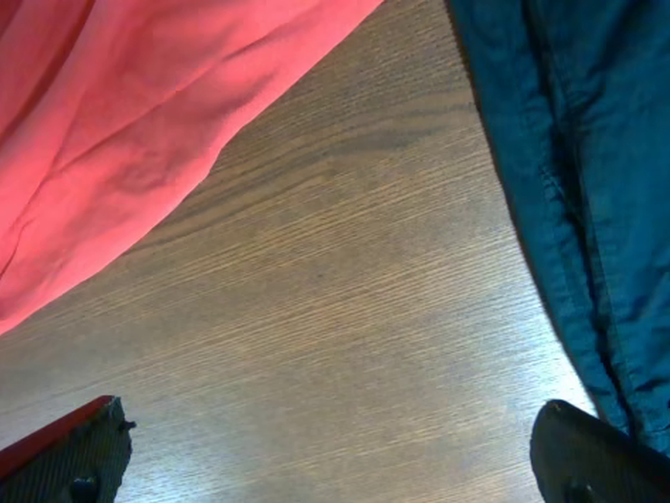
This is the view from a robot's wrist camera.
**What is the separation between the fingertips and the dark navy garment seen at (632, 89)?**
9.1 inches

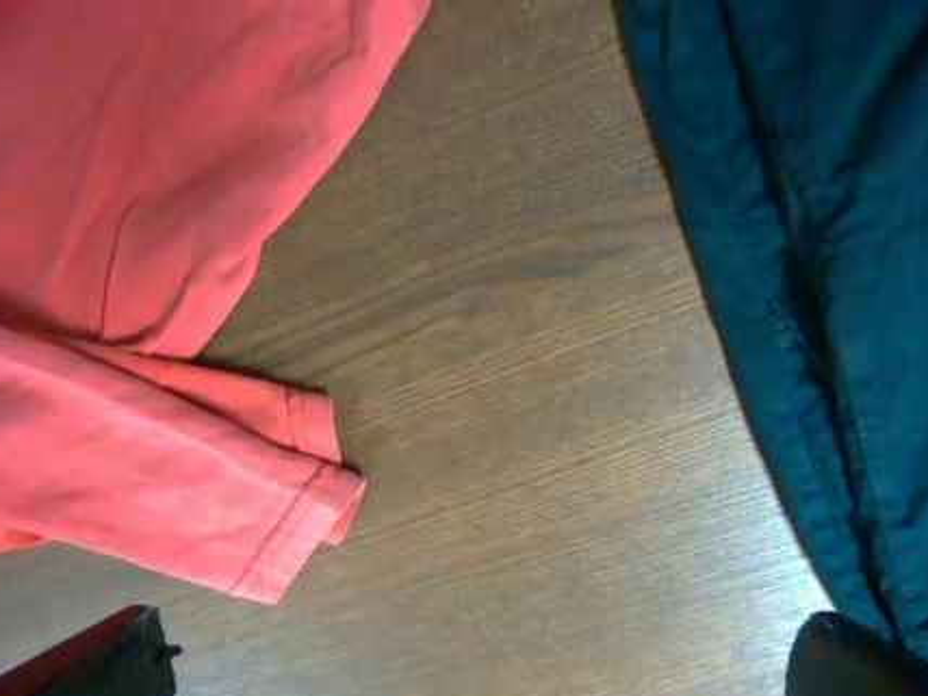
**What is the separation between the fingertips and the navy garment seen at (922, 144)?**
9.6 inches

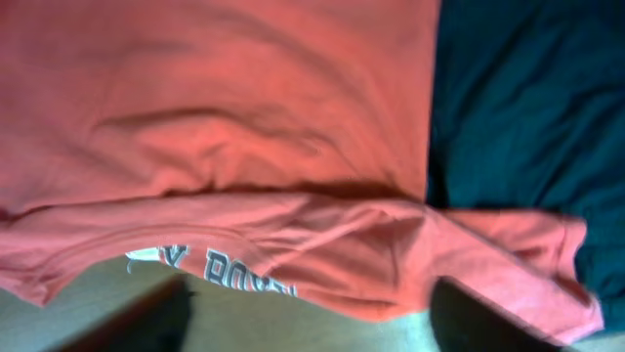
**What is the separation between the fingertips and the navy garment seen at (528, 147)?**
11.1 inches

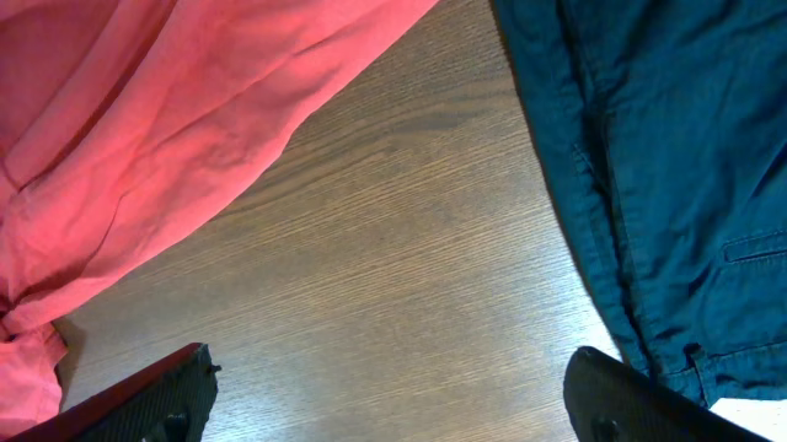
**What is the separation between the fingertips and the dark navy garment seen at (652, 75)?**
9.1 inches

